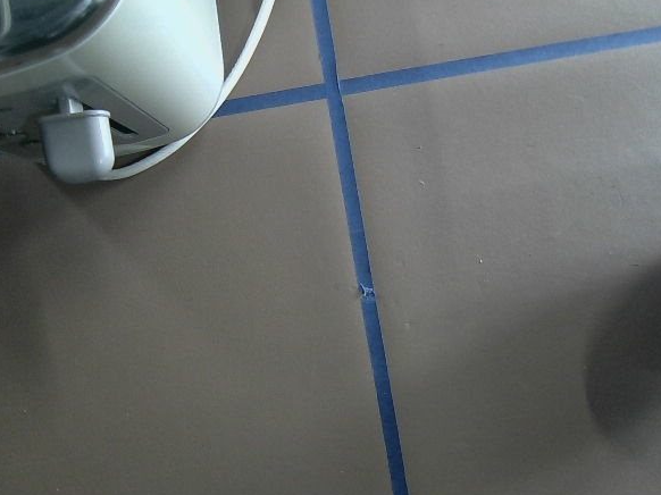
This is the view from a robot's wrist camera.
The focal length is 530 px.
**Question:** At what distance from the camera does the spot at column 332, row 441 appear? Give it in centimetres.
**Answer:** 34.8

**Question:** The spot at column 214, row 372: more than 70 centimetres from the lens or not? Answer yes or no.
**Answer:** No

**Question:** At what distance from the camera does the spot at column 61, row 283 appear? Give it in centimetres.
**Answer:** 34.4

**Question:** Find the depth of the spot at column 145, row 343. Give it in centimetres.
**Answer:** 34.6

